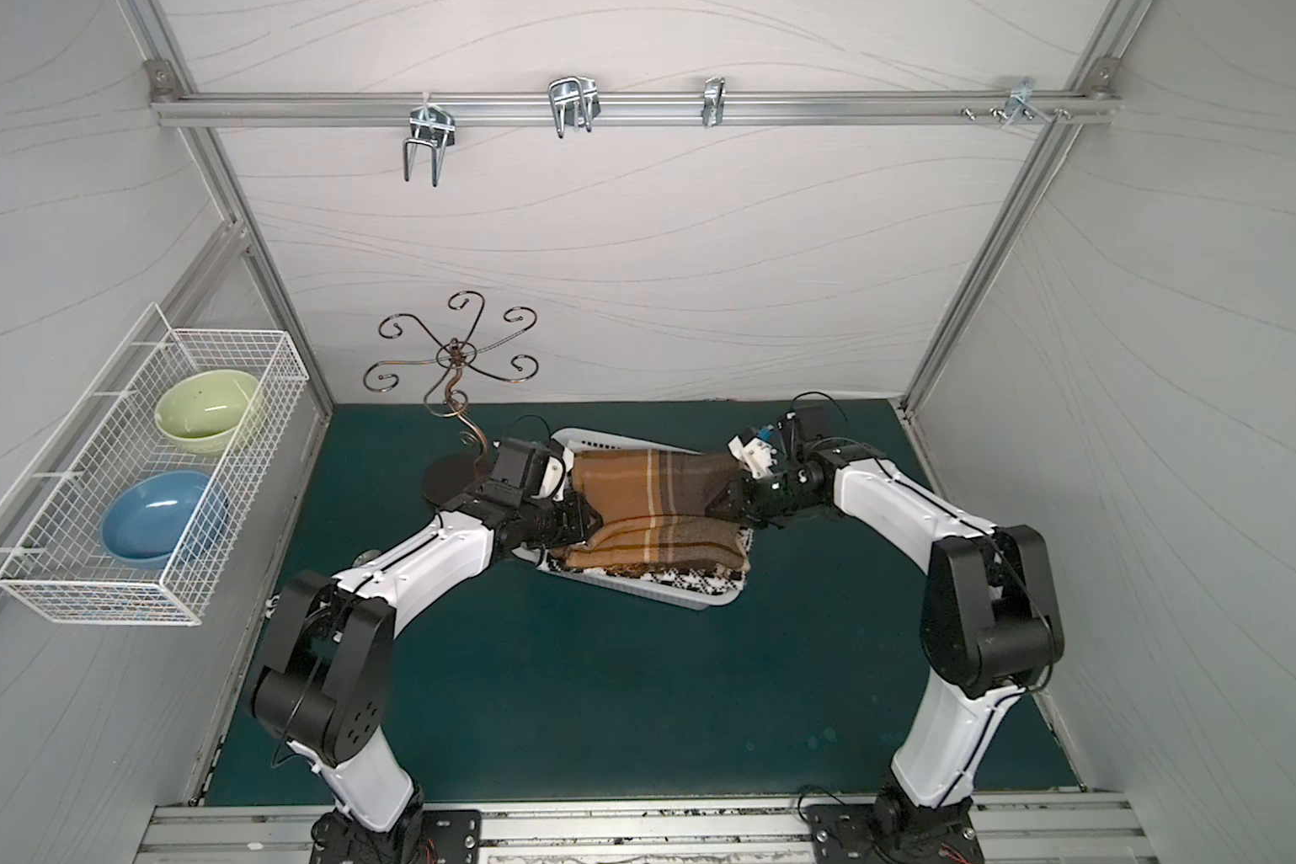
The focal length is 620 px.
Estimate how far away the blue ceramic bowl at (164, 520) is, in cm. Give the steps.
True size ≈ 13.5 cm
Edge pixels: (102, 520), (227, 520)
Apparent size = 227 - 102 = 125 px
Depth = focal length × true size / apparent size = 620 × 13.5 / 125 = 67.0 cm
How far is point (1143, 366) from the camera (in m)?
0.748
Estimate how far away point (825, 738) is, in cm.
83.2
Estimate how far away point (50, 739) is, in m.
0.626
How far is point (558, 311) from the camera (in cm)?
109.8
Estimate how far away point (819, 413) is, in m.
0.797
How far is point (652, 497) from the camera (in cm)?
92.5
